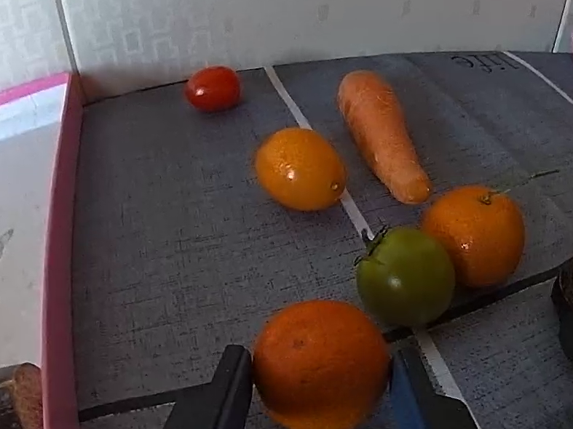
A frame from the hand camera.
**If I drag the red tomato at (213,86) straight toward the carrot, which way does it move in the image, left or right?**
Right

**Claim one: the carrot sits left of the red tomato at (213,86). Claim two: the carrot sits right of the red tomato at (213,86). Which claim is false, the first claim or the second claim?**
The first claim

